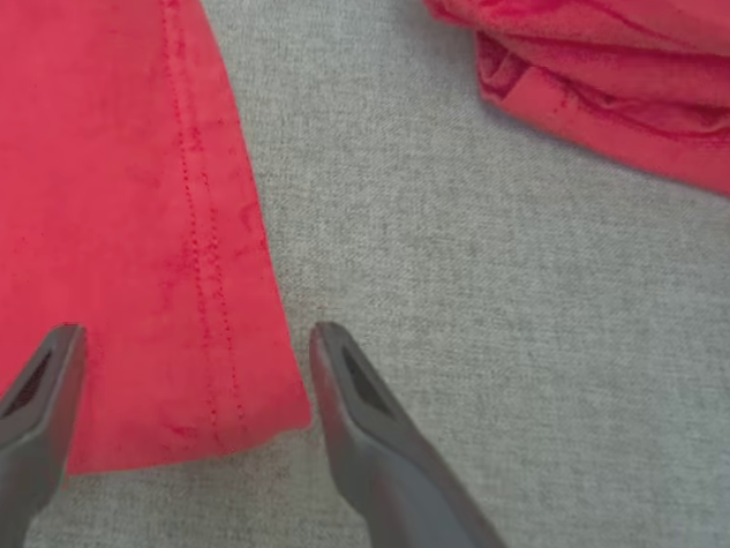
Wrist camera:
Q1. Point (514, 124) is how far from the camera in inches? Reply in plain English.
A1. Judging by eye, point (514, 124) is 6.6 inches from the camera.

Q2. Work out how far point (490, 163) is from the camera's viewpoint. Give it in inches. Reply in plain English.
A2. Seen from the camera, point (490, 163) lies at a depth of 6.3 inches.

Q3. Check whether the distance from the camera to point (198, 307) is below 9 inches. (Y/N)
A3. Y

